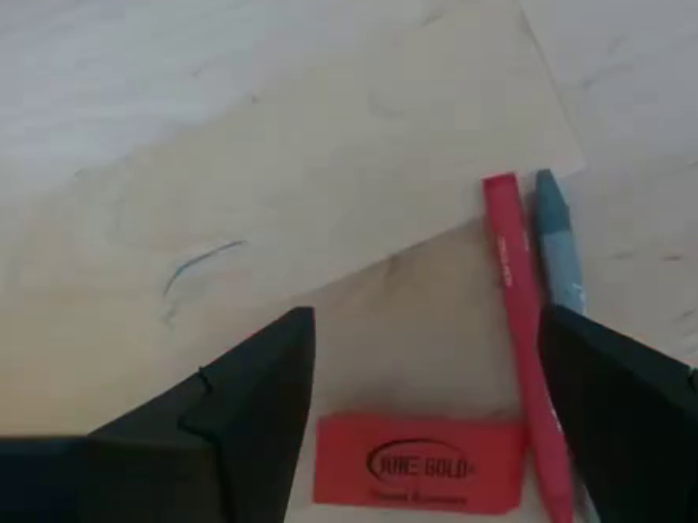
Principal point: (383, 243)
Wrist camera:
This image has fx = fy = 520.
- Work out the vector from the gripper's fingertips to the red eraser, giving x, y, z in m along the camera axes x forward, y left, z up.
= (0.011, 0.002, -0.033)
